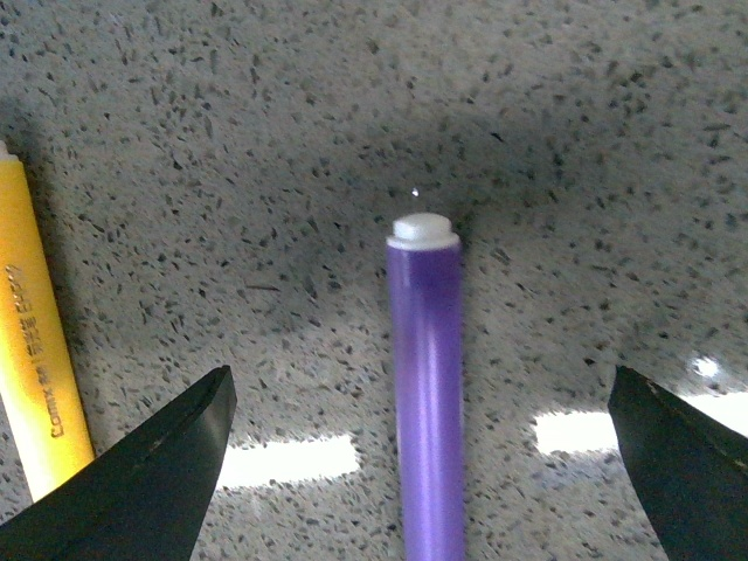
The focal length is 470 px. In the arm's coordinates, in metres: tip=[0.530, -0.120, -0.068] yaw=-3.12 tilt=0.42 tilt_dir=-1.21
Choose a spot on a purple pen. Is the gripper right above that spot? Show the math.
Purple pen: at (424, 244)
Spot straight below the gripper: (414, 383)
Offset right in the image ≈ 0.002 m
Offset up in the image ≈ 0.030 m
Image right, in the arm's axes = (cos(yaw), sin(yaw)) = (cos(-3.12), sin(-3.12)) = (-1.000, -0.022)
Image up, in the arm's axes = (-sin(yaw), cos(yaw)) = (0.022, -1.000)
Move = offset right × image right + offset up × image up = 0.002 × (-1.000, -0.022) + 0.030 × (0.022, -1.000) = (-0.001, -0.030) m
Target = tip + move = (0.530, -0.120) + (-0.001, -0.030) = (0.529, -0.150) m
Length of the move = √((-0.001)² + (-0.030)²) = 0.030 m
Lined up (within 0.02 m)? 0.030 ≥ 0.02, so no
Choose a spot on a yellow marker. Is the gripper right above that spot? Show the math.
Yellow marker: at (37, 380)
Spot straight below the gripper: (414, 383)
Offset right in the image ≈ -0.092 m
Offset up in the image ≈ -0.006 m
Image right, in the arm's axes = (cos(yaw), sin(yaw)) = (cos(-3.12), sin(-3.12)) = (-1.000, -0.022)
Image up, in the arm's axes = (-sin(yaw), cos(yaw)) = (0.022, -1.000)
Move = offset right × image right + offset up × image up = -0.092 × (-1.000, -0.022) + (-0.006) × (0.022, -1.000) = (0.092, 0.008) m
Target = tip + move = (0.530, -0.120) + (0.092, 0.008) = (0.622, -0.112) m
Length of the move = √(0.092² + 0.008²) = 0.092 m
Lined up (within 0.02 m)? 0.092 ≥ 0.02, so no
